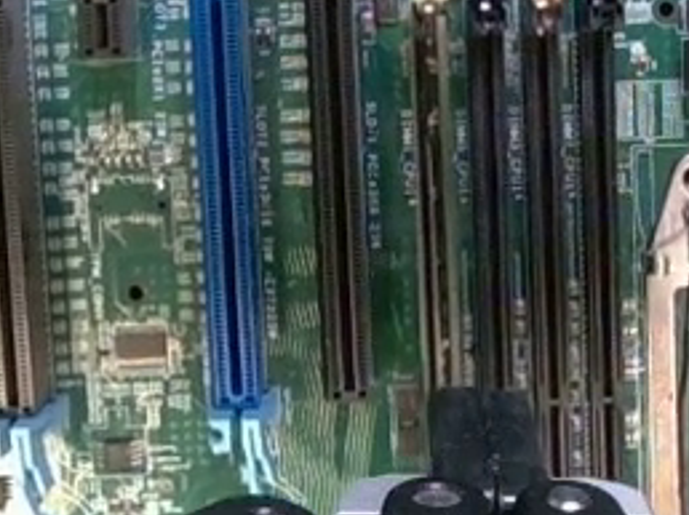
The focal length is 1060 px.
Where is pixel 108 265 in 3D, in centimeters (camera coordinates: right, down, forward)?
(-4.5, 0.1, 20.5)

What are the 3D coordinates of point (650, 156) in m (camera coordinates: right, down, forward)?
(0.059, -0.020, 0.198)

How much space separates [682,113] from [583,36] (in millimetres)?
25

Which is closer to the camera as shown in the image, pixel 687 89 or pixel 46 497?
pixel 687 89

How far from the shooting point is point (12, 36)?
0.636 feet

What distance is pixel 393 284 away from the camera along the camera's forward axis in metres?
0.204

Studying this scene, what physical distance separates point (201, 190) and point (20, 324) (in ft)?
0.137

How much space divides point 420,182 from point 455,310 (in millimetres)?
25

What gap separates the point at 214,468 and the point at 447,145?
0.077 metres

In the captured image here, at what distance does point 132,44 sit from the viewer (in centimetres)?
19.5

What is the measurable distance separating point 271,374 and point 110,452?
0.113 feet

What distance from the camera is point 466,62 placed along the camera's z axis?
0.194 meters

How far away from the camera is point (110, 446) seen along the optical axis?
21.1cm

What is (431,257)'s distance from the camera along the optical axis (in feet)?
0.660

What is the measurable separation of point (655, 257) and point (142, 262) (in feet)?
0.322

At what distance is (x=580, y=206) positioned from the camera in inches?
7.81

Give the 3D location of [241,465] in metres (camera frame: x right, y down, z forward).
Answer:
(-0.019, 0.038, 0.204)

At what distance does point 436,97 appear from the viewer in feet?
0.639

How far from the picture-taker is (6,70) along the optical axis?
0.194 meters
